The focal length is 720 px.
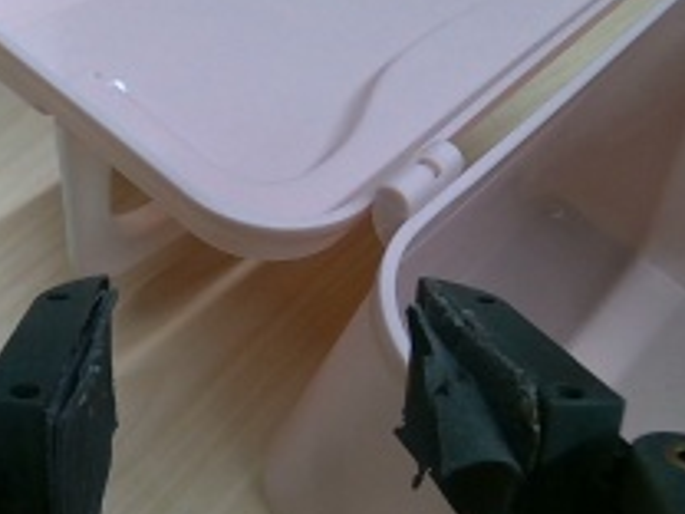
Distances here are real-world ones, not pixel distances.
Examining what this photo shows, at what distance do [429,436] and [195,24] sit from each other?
0.165 metres

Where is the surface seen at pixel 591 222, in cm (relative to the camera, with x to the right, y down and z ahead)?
(10.8, -1.5, 34.8)

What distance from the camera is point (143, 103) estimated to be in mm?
190

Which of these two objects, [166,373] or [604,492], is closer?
[604,492]

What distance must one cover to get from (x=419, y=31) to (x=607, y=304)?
15.3 cm

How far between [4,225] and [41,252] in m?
0.018

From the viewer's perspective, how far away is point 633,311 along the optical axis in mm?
326

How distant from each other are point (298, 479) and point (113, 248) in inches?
3.98

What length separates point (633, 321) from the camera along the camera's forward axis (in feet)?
1.061

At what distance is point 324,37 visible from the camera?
225mm

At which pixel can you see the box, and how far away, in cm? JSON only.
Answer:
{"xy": [643, 202], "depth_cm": 33.0}

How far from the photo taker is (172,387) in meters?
0.245

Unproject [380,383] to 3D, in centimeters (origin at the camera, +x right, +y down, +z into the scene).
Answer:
(0.7, 2.6, 14.9)

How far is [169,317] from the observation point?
0.849 ft

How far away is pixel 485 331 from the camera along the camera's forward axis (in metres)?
0.093

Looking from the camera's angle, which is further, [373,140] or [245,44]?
[245,44]

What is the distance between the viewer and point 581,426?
7.8 centimetres

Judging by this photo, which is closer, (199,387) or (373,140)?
(373,140)
